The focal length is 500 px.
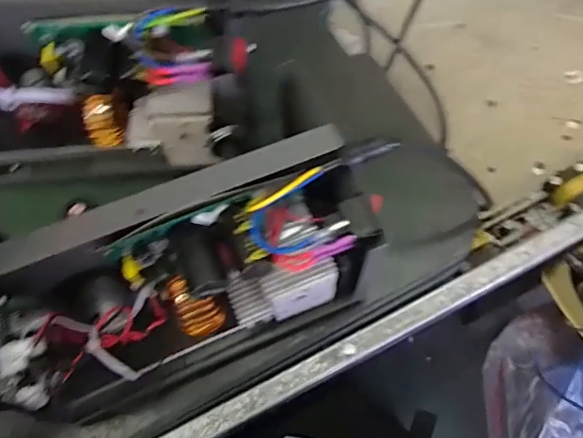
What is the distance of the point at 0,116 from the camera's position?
52.2 cm

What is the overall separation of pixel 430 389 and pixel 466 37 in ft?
2.666

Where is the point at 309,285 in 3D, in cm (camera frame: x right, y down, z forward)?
(1.4, 5.0, 37.7)

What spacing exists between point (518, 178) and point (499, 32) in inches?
9.12

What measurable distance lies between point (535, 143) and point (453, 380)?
2.330 feet

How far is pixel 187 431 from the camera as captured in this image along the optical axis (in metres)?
0.456

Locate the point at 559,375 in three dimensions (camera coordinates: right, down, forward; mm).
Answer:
(409, 239, 757)

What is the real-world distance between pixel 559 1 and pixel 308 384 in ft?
2.097

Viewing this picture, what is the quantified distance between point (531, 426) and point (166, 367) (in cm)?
62.3

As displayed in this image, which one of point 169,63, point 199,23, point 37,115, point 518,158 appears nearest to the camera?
point 169,63

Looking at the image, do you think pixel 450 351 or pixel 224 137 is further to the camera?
pixel 450 351

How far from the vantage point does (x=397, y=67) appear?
63.8 cm

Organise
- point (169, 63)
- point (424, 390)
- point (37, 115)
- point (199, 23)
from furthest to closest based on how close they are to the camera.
point (424, 390), point (37, 115), point (199, 23), point (169, 63)

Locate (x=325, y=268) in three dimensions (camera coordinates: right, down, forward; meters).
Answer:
(0.026, 0.036, 0.370)

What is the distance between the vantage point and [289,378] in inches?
18.36

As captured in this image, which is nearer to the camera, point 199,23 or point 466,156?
point 199,23

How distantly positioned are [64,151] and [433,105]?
0.447 m

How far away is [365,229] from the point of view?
1.034ft

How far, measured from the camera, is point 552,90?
66.8cm

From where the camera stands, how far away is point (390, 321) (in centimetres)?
48.2

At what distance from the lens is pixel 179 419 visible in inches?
17.80

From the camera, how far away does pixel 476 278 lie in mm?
493

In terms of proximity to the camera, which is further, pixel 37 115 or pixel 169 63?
pixel 37 115
